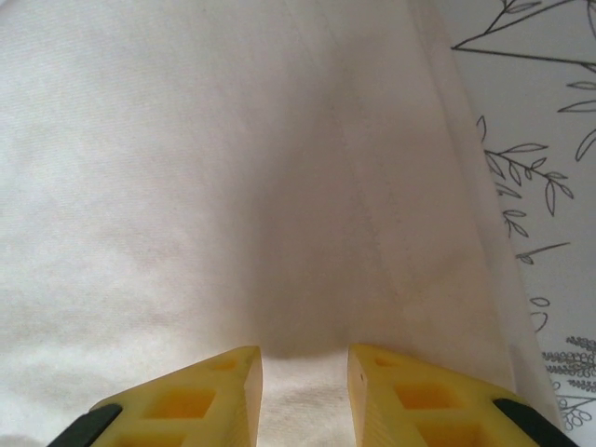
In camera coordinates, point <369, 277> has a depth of 9.1 cm.
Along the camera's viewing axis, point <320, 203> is 8.9 cm out.
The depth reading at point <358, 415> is 8.2 cm.
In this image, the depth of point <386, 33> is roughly 7.8 cm.
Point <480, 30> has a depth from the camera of 7.5 cm.
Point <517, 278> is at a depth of 8.3 cm.
